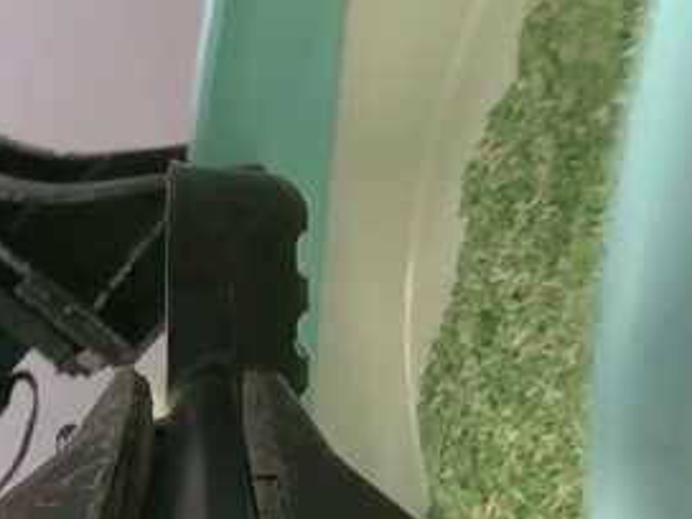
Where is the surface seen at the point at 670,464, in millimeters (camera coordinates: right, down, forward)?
(45, 28, 144)

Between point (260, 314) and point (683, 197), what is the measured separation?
3.06 inches

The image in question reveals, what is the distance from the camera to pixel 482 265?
0.438 metres

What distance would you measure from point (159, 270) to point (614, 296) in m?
0.226

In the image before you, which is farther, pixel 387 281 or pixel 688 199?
pixel 387 281

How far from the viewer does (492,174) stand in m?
0.440

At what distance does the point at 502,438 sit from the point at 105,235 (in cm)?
17.7

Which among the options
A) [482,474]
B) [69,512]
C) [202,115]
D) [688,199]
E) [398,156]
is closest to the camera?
[69,512]

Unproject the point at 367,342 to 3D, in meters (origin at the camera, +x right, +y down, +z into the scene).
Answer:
(0.009, 0.037, 0.454)

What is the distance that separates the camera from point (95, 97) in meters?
0.684

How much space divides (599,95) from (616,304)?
270 millimetres

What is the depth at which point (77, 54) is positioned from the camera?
2.198ft

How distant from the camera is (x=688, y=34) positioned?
135 mm

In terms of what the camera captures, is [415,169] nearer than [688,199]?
No

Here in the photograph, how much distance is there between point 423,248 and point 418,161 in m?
0.039

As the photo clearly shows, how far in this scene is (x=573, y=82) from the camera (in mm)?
411

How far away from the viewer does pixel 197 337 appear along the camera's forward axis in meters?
0.172

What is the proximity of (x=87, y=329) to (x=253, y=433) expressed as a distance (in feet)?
0.775

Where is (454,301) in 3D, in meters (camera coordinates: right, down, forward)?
(0.047, 0.019, 0.450)

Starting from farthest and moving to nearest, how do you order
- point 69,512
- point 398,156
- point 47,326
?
1. point 398,156
2. point 47,326
3. point 69,512

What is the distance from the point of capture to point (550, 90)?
0.422m

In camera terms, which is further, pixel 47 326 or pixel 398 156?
pixel 398 156

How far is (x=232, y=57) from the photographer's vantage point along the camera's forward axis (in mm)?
380
